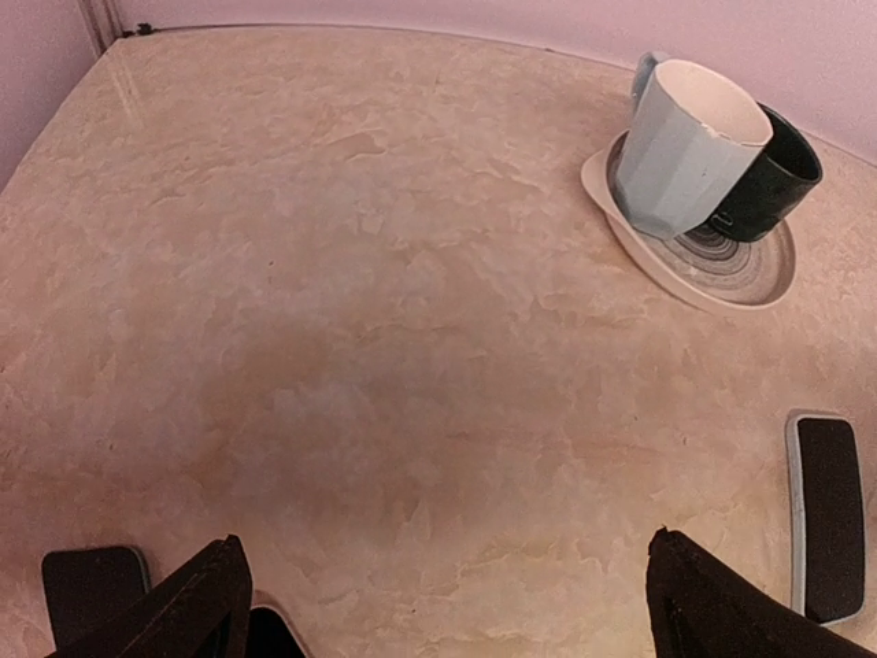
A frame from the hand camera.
Estimate the distance between the fingertips and the phone seen at (820, 439). I need it in mm.
320 millimetres
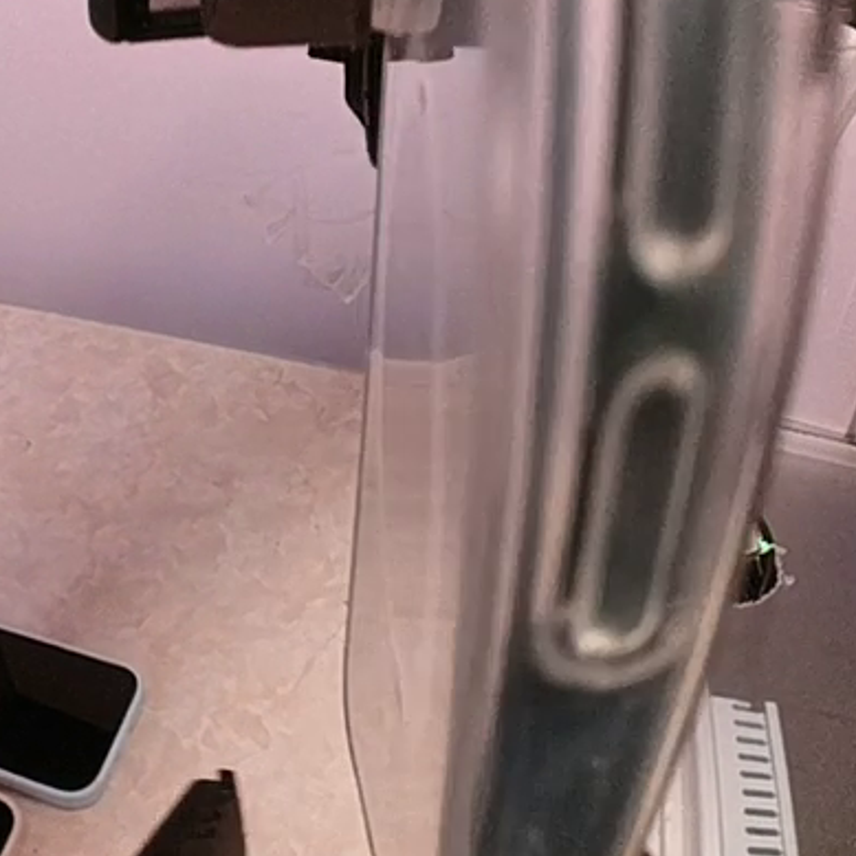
Estimate the distance between the fingertips and the phone seen at (27, 711). I need it in mm.
268 millimetres
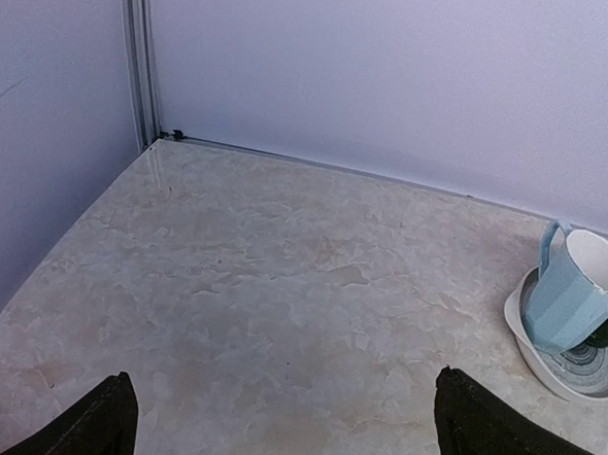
Estimate the distance between the fingertips and the light blue mug. I need it in mm.
286 millimetres
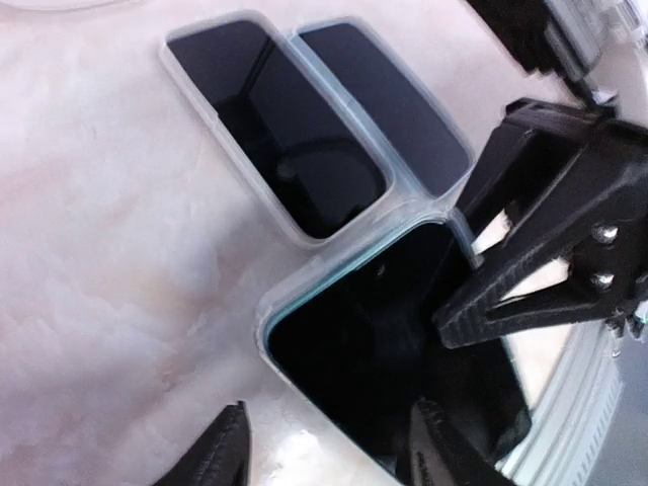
Estimate the distance between the fingertips and the phone seen at (320, 172). I need it in mm.
126 millimetres
